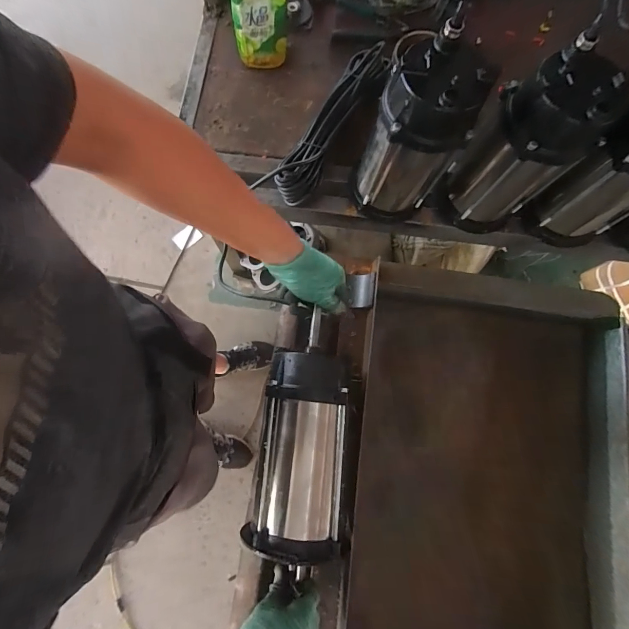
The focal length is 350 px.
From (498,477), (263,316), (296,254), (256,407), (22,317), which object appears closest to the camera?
(22,317)

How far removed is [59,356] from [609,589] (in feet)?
2.75

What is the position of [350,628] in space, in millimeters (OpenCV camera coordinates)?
(59, 525, 608)

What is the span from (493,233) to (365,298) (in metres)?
0.28

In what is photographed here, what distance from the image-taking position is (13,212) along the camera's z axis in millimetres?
187

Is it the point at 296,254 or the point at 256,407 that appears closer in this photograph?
the point at 296,254

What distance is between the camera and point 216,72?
27.78 inches

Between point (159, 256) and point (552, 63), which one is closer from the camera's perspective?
point (552, 63)

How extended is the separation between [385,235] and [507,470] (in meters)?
0.91

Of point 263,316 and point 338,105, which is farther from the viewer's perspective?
point 263,316

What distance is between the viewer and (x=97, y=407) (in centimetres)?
25.1

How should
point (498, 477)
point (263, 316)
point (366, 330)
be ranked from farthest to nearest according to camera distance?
point (263, 316)
point (498, 477)
point (366, 330)

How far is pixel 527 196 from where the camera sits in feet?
1.93

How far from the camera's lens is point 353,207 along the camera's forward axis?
25.69 inches

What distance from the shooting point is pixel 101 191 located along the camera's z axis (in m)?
1.50

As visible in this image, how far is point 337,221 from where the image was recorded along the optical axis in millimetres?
680

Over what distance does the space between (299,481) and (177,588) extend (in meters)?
1.21

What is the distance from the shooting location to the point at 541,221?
0.63 meters

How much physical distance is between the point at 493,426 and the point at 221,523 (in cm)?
98.5

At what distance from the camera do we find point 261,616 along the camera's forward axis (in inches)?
17.30

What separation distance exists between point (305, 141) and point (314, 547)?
0.62m

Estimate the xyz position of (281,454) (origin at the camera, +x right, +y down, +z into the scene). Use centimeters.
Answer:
(-4.5, 18.1, 46.2)

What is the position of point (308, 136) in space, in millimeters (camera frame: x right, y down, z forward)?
(-13, -321, 632)
